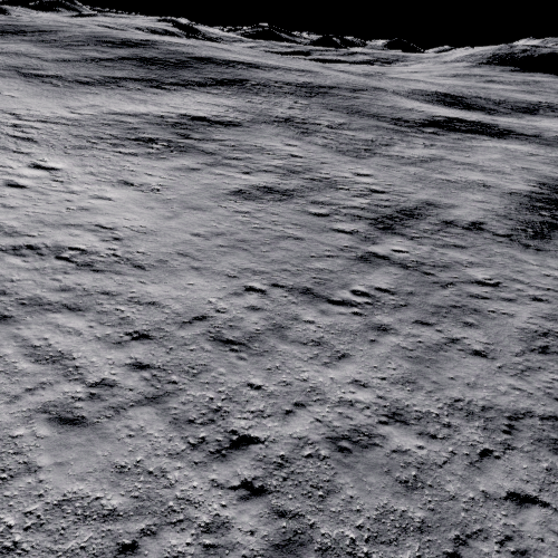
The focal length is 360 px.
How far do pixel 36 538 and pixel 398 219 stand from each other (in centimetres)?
1933

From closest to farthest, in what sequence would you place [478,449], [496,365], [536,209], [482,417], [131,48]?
[478,449] < [482,417] < [496,365] < [536,209] < [131,48]

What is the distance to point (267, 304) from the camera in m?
12.1

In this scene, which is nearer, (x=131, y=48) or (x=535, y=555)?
(x=535, y=555)

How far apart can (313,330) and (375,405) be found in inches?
120

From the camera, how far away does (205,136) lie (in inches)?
1181

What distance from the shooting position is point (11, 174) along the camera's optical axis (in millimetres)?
17779

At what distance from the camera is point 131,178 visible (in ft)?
66.3

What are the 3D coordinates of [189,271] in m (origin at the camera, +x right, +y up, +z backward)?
(-3.26, 0.24, -12.94)

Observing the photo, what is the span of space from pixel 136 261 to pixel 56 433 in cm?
700

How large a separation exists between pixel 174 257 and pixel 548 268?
1714cm

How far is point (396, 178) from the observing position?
25837mm

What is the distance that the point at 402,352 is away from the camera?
36.2 feet

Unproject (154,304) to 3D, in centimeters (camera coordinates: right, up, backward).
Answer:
(-388, -80, -1107)

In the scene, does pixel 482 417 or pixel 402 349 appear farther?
pixel 402 349

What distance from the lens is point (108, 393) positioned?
26.5 ft

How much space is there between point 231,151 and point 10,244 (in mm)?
18068

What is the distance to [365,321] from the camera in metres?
12.1

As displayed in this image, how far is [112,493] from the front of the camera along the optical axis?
6.32 metres

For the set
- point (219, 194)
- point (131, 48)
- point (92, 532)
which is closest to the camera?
point (92, 532)

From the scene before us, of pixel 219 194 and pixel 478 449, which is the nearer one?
pixel 478 449

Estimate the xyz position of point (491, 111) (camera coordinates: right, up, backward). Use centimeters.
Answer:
(3920, 3086, -6756)

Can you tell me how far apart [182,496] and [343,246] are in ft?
40.7
